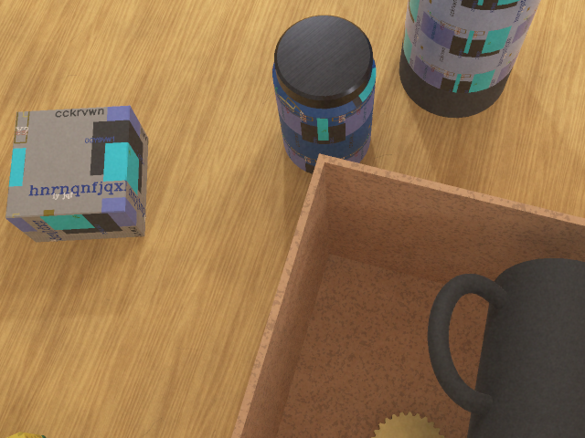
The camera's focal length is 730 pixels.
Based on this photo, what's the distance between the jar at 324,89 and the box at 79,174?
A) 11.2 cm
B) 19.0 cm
B) 19.0 cm
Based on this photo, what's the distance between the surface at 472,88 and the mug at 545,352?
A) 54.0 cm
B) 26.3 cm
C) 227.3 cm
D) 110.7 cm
B) 26.3 cm
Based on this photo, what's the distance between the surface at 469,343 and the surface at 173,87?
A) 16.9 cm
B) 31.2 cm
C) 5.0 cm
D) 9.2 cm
B) 31.2 cm
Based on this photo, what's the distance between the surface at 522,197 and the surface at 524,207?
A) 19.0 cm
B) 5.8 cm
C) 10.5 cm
A) 19.0 cm
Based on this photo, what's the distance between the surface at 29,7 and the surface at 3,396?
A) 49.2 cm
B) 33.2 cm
B) 33.2 cm
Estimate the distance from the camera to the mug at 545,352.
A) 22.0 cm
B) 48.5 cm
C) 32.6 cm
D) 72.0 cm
C) 32.6 cm
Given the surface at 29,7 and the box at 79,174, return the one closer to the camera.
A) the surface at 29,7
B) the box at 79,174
B) the box at 79,174
